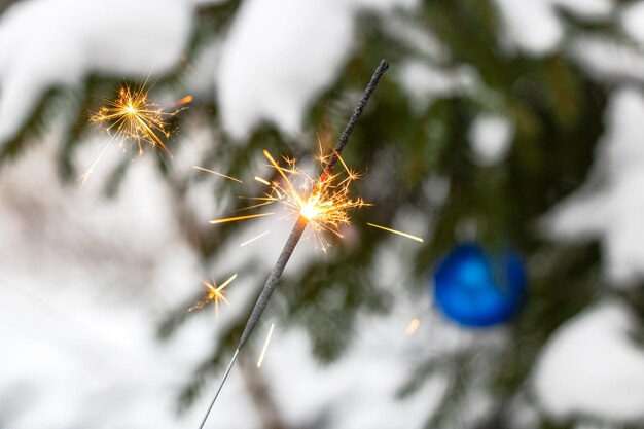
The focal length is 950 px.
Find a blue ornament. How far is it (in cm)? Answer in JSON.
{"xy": [479, 286], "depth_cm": 62.5}
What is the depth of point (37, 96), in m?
0.53
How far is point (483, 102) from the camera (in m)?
0.55
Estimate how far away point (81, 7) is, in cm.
54.1
